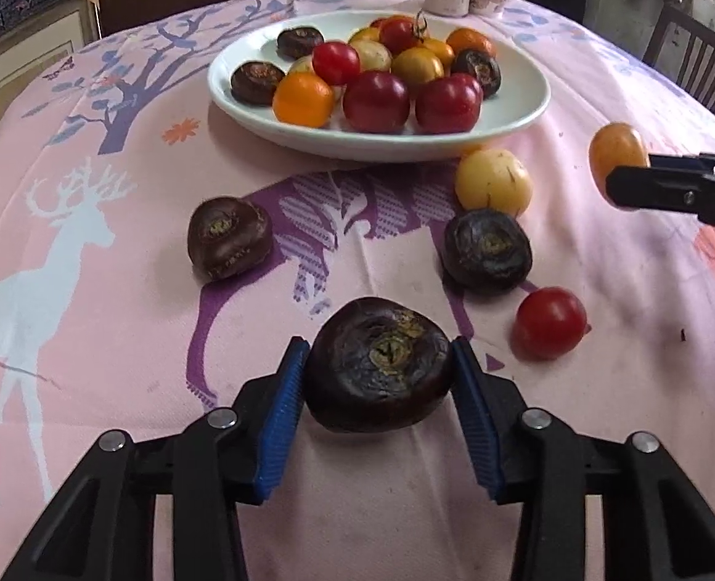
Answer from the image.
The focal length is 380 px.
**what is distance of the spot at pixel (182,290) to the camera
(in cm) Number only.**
17

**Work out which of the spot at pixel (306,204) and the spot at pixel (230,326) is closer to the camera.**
spot at pixel (230,326)

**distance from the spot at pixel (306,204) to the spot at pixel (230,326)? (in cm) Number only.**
8

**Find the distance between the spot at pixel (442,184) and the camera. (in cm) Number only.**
21

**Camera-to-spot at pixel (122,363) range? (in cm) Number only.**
14

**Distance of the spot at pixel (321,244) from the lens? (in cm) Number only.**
18

